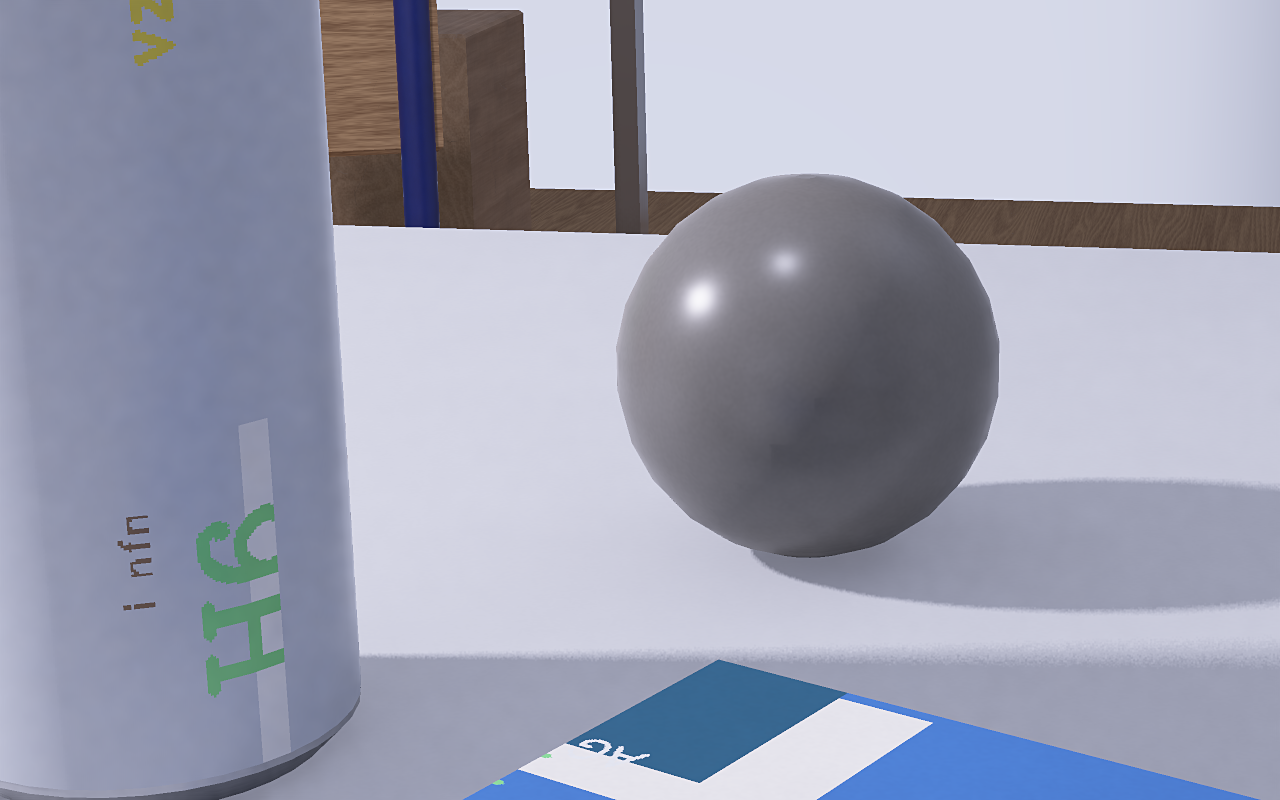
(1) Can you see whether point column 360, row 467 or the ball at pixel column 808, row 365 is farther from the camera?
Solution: Point column 360, row 467
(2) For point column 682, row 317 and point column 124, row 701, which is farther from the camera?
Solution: Point column 682, row 317
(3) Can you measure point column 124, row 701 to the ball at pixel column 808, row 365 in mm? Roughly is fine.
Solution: Approximately 106 mm
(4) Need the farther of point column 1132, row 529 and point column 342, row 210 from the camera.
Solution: Point column 342, row 210
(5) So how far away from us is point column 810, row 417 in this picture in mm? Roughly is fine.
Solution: Approximately 334 mm
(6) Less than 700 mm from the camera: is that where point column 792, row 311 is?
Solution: Yes
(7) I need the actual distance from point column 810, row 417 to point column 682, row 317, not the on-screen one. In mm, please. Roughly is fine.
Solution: Approximately 23 mm
